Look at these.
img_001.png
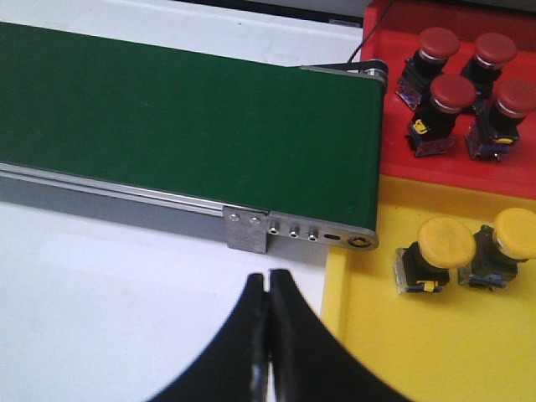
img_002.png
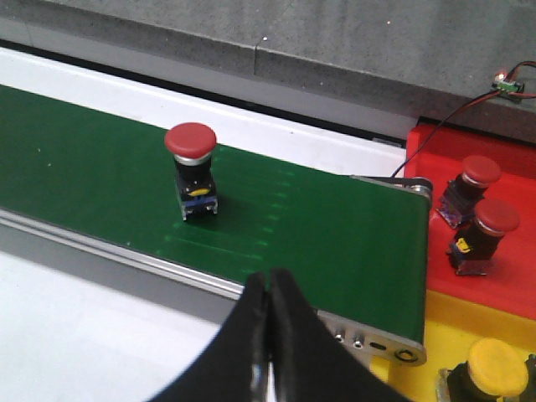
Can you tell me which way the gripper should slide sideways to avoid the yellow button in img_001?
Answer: Left.
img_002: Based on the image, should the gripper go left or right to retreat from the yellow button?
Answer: Left.
